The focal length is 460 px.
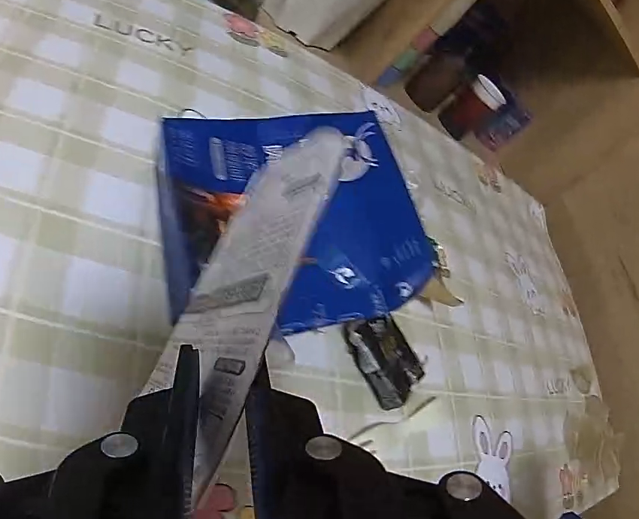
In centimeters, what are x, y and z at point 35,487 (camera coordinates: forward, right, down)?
(6.2, -4.6, 4.1)

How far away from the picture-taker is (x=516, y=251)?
0.641 metres

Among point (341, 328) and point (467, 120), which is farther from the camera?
point (467, 120)

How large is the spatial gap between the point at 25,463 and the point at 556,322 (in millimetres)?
679

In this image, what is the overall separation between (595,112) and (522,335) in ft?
1.656

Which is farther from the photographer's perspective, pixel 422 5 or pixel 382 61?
pixel 382 61

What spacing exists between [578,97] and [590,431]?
0.599m

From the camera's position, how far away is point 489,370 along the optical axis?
432 mm

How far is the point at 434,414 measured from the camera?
0.344m

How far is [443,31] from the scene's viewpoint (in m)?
0.616

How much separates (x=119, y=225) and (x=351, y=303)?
0.138 metres

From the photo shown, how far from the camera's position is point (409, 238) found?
264mm

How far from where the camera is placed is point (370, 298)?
0.851ft

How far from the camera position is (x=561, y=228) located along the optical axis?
0.866 metres

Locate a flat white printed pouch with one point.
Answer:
(261, 259)

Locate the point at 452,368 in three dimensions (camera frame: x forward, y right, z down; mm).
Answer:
(389, 120, 95)

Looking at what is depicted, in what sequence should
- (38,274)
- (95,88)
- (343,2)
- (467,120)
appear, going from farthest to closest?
(467,120) → (343,2) → (95,88) → (38,274)

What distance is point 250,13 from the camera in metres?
0.556
